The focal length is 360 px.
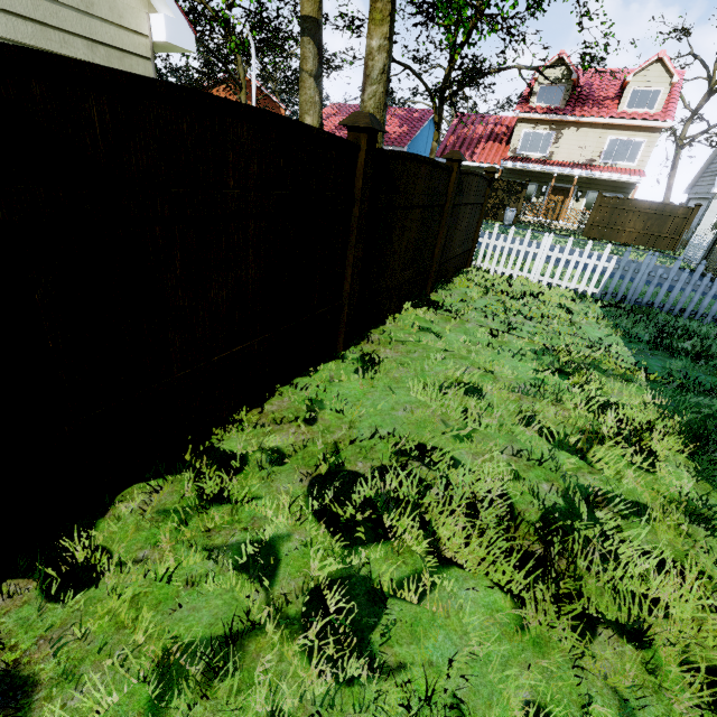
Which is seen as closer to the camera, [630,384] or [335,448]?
[335,448]

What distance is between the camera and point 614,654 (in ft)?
5.48

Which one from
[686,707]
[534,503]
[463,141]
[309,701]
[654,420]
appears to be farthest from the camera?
[463,141]

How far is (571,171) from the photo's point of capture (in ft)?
71.1

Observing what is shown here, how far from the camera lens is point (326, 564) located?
1.88m

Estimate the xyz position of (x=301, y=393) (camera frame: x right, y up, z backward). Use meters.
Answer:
(-0.51, -0.32, -3.22)

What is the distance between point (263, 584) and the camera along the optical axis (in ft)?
5.74

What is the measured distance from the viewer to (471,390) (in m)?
3.65

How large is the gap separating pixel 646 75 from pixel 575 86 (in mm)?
3905

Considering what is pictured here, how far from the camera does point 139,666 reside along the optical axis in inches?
55.0

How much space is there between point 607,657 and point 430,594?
80 cm

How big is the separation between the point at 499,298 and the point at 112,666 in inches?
277

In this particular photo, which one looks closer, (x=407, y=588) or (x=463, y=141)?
(x=407, y=588)

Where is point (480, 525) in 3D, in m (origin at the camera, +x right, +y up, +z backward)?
(0.75, -1.03, -2.21)

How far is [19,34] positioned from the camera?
13.1ft

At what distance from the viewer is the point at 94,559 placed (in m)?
1.75

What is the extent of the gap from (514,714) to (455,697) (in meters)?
0.23

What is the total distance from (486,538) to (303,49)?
584 inches

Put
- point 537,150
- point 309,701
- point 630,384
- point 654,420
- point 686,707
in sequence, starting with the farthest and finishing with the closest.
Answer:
point 537,150 > point 630,384 > point 654,420 > point 686,707 > point 309,701

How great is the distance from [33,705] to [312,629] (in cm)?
101

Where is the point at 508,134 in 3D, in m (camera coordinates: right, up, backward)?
(10.87, 16.25, -26.06)

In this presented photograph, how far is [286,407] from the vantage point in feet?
9.90

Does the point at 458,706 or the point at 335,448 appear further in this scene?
the point at 335,448
